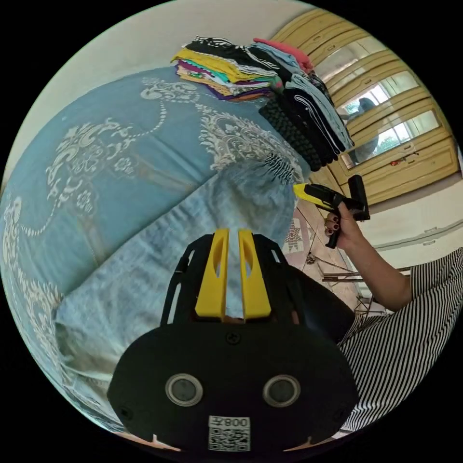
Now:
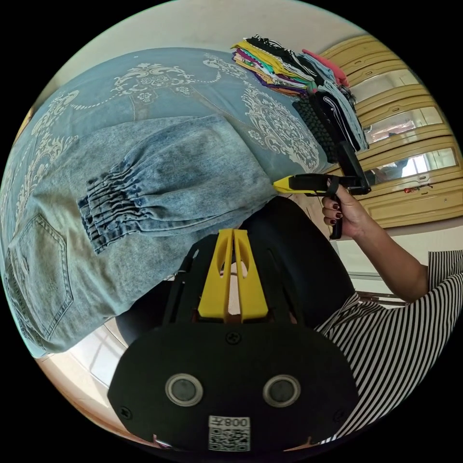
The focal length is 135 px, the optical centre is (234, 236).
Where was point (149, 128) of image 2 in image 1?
[115, 267]
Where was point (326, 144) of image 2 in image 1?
[307, 153]
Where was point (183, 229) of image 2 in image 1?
hidden
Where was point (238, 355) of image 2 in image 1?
on the gripper
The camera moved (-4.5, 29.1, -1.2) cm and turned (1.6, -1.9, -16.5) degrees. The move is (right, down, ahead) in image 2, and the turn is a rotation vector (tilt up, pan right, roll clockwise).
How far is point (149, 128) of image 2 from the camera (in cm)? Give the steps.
Match in image 1: (115, 267)
Lens distortion: too large to triangulate
Estimated depth ≈ 25.1 cm
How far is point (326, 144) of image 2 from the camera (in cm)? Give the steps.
Match in image 1: (307, 153)
Lens distortion: too large to triangulate
Estimated depth ≈ 66.6 cm
